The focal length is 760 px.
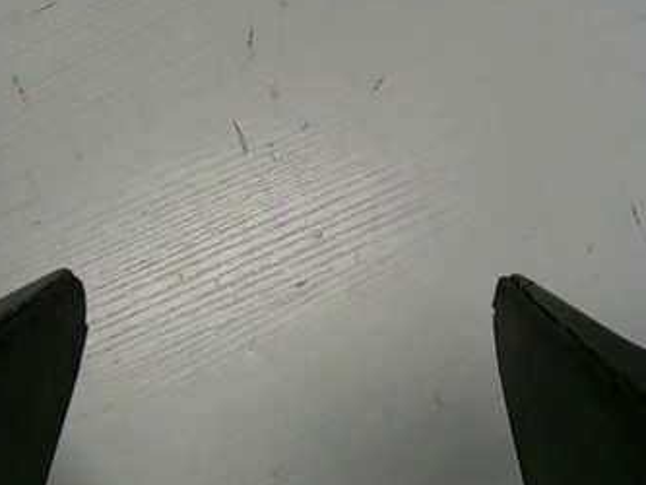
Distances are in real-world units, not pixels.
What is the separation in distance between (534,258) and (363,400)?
9.1 cm

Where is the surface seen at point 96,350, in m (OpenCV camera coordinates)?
(-0.096, 0.045, 0.324)

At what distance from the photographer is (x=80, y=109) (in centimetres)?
33.5

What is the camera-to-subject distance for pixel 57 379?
0.134 meters

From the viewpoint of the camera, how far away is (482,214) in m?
0.319

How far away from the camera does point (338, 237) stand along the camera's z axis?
1.056 ft

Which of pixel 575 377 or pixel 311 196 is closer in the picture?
pixel 575 377

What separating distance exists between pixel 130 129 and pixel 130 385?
110 mm

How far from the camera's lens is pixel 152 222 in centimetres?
32.8

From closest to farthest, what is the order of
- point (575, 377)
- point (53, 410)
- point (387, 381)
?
point (575, 377)
point (53, 410)
point (387, 381)

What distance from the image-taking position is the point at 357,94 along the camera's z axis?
327 millimetres

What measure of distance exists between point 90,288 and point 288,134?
4.23 inches

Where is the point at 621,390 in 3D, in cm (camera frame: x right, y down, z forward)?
(3.5, 1.7, 9.0)

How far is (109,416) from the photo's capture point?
12.64 inches

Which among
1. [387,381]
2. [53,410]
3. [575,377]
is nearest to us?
[575,377]

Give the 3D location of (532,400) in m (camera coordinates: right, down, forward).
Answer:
(0.034, 0.026, 0.125)

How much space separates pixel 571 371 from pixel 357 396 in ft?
0.703

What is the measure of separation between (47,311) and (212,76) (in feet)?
0.725

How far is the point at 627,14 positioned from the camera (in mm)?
323

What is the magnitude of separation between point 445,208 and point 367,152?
0.041 meters

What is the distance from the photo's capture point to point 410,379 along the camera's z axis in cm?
31.4

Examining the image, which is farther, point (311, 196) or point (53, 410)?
point (311, 196)

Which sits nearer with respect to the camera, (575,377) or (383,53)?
(575,377)
